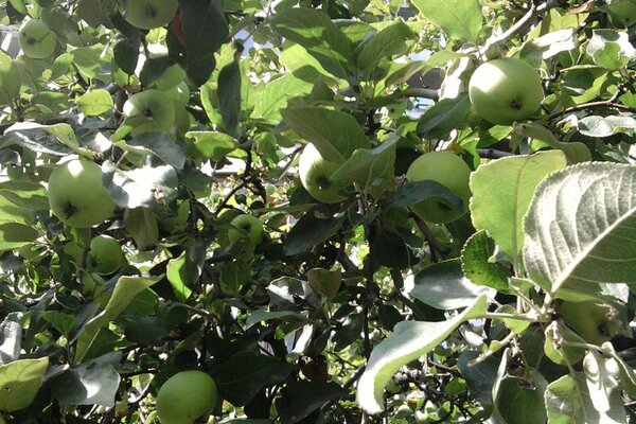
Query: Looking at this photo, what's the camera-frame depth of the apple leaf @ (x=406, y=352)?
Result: roughly 58.2 cm
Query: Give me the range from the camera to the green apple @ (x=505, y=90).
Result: roughly 84.9 cm
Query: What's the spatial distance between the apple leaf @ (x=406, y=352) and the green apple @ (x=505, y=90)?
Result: roughly 34.4 cm
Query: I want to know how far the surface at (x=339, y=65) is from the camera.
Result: roughly 93.5 cm
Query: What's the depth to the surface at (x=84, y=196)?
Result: roughly 86.8 cm
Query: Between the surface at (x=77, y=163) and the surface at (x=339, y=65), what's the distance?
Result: roughly 25.9 cm
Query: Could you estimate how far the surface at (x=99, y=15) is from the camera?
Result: roughly 92.8 cm
